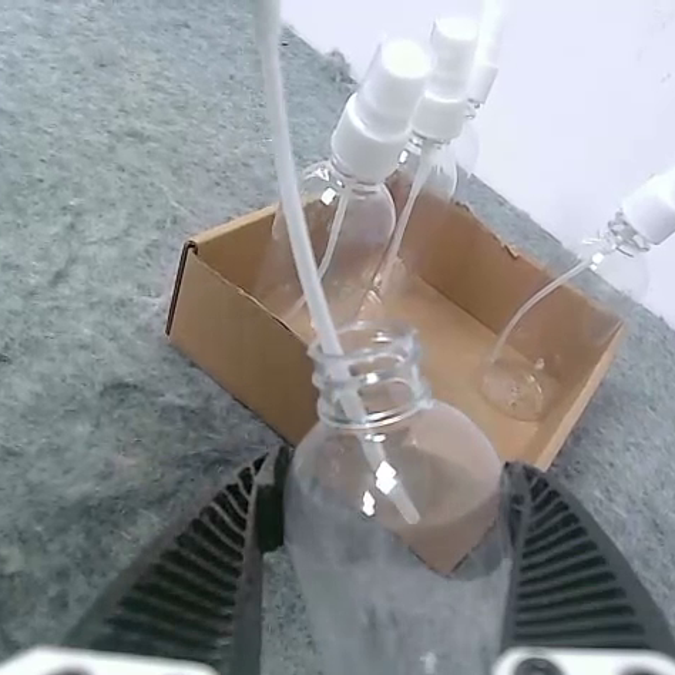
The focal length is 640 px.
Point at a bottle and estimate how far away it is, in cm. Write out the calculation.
Position in the image: (403, 597)
Edge pixels: (285, 505), (507, 499)
Size in pixels = sqrt((507 - 285)^2 + (505 - 499)^2) = 222 px
True size ≈ 4.1 cm
Depth = focal length * true size / size in pixels = 640 * 4.1 / 222 = 11.8 cm
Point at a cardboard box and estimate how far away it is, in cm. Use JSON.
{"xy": [473, 284], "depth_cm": 35.5}
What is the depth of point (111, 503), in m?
0.212
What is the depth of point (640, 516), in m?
0.302
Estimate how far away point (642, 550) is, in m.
0.287
